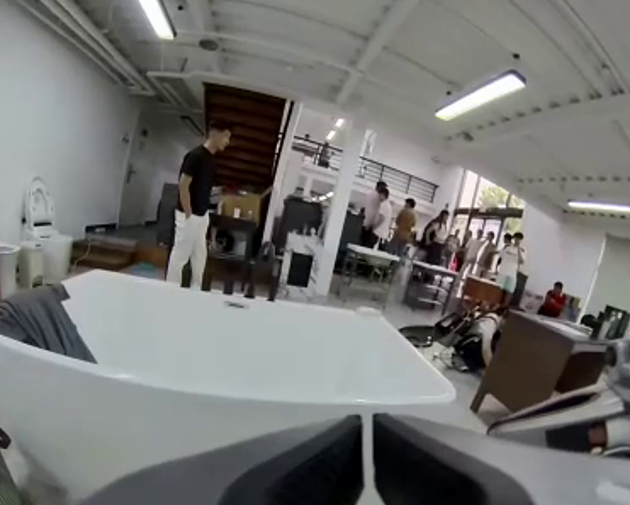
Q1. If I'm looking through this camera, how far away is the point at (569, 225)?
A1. 3.89 metres

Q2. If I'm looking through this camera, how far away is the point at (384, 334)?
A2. 1.06 metres

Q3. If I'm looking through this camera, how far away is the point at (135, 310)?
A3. 1.02 metres

